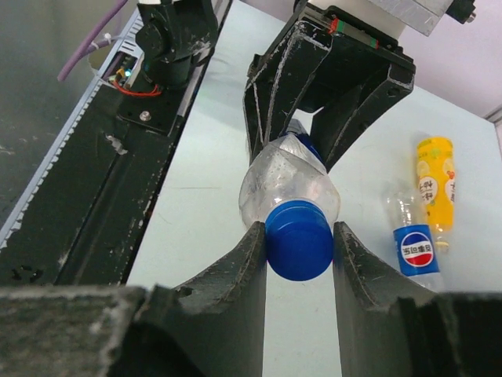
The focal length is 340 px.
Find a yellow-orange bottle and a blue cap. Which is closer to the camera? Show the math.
Yellow-orange bottle: pixel (437, 173), depth ≈ 59.7 cm
Blue cap: pixel (298, 233), depth ≈ 13.2 cm
Comparison: 13.2 < 59.7
Closer to the camera: blue cap
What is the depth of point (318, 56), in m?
0.185
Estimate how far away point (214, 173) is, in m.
0.487
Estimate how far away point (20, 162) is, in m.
0.386
